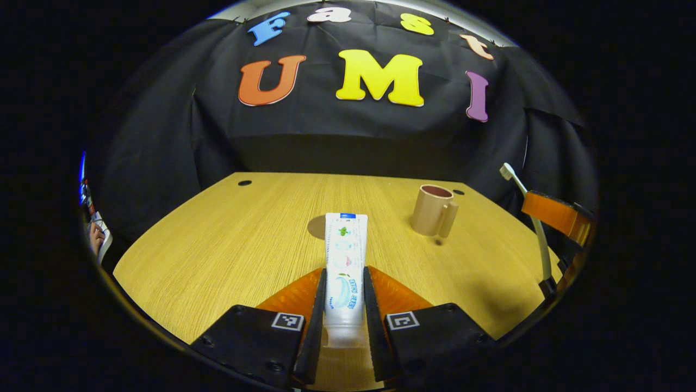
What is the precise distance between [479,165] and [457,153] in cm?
16.0

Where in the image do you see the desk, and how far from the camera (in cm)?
(217, 239), 25.3 cm

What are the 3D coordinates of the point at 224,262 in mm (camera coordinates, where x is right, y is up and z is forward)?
(-191, -112, 207)

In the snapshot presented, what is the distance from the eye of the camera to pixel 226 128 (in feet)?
1.717

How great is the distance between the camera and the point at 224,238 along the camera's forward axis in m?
0.261

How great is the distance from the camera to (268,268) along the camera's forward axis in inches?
8.60

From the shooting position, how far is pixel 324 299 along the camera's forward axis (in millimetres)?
106

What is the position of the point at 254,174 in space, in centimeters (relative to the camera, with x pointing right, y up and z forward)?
(-36.1, 11.3, 61.7)

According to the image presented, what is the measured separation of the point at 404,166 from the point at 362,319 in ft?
2.189

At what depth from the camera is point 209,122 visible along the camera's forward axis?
47.8cm

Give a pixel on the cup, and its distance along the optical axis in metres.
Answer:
(432,209), 0.299 metres

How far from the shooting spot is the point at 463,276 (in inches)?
8.21

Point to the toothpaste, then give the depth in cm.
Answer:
[345,261], 13.1 cm

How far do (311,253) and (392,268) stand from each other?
0.129 metres

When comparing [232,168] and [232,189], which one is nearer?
[232,189]

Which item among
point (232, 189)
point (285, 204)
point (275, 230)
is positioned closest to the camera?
point (275, 230)

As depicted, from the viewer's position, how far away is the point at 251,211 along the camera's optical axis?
0.360 metres

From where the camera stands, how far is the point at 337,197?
0.468 m

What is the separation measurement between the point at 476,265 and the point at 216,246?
466 millimetres

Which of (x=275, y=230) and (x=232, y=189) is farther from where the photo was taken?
(x=232, y=189)
